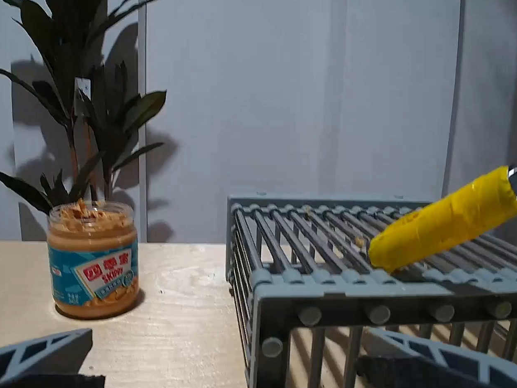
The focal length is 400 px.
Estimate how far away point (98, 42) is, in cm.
144.9
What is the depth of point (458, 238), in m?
0.18
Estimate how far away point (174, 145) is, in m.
1.76
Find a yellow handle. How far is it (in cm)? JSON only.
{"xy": [484, 203], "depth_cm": 16.4}
